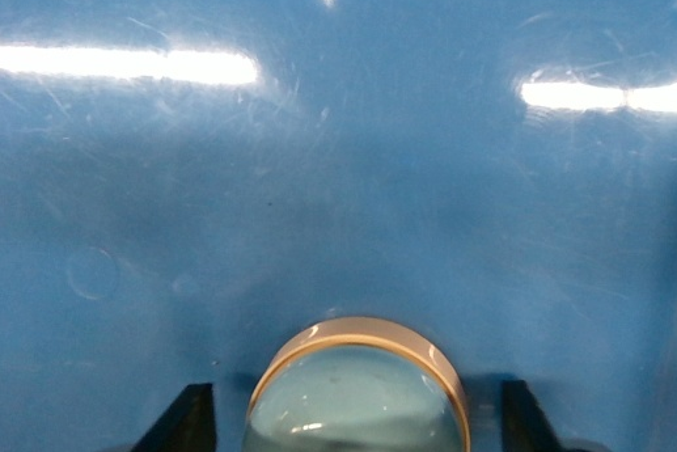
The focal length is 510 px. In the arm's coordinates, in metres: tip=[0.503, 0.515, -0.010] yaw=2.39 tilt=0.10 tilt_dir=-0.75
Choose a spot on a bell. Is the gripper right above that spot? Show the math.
Bell: at (362, 383)
Going straight down, the gripper lands at: (357, 392)
Error right in the picture ≈ 0.008 m
Error up in the picture ≈ 0.022 m
Picture right, in the arm's axes = (cos(yaw), sin(yaw)) = (cos(2.39), sin(2.39)) = (-0.731, 0.683)
Picture up, in the arm's axes = (-sin(yaw), cos(yaw)) = (-0.683, -0.731)
Move = error right × picture right + error up × picture up = 0.008 × (-0.731, 0.683) + 0.022 × (-0.683, -0.731) = (-0.021, -0.011) m
Target = tip + move = (0.503, 0.515) + (-0.021, -0.011) = (0.482, 0.504) m
Length of the move = √((-0.021)² + (-0.011)²) = 0.024 m
Lined up (within 0.02 m)? 0.024 ≥ 0.02, so no
